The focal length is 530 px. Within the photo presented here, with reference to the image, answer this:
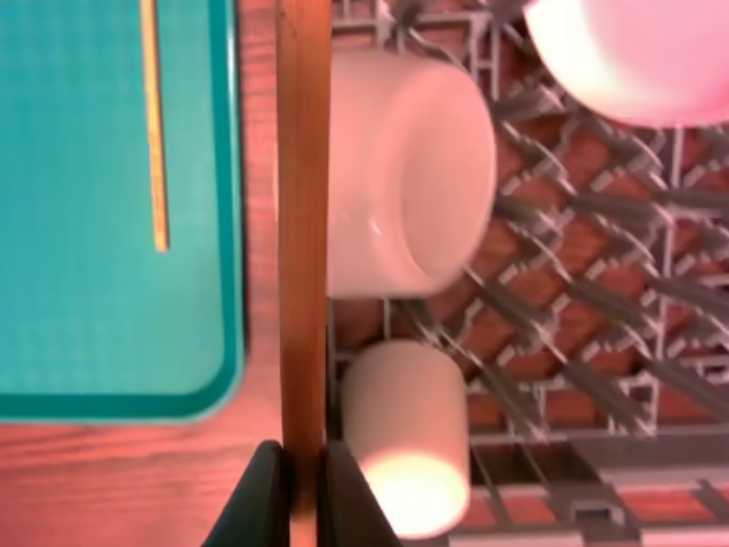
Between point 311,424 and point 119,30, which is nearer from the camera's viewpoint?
point 311,424

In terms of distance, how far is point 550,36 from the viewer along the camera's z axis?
10.02 inches

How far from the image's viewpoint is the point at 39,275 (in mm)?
321

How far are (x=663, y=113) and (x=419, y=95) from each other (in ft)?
0.392

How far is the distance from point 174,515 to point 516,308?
27.9 centimetres

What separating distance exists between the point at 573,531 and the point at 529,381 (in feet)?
0.309

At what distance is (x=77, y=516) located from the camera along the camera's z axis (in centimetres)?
36.4

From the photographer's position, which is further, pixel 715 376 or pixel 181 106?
pixel 715 376

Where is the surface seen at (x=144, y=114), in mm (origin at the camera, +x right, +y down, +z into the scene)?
(-133, -96, 306)

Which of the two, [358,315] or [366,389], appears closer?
[366,389]

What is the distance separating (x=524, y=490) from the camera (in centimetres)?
32.5

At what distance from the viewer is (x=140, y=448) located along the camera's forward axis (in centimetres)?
35.6

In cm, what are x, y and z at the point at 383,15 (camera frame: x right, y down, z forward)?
(0.9, -14.1, 29.2)

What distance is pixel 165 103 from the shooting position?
30.5 cm

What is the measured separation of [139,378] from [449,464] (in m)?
0.207

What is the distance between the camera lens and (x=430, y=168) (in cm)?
21.7

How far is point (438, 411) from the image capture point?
29.6 cm

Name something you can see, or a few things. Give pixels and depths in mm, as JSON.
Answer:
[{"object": "white bowl", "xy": [404, 166], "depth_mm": 201}, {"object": "white cup", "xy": [404, 435], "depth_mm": 280}, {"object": "pinkish-white dish", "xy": [680, 46], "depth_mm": 256}]
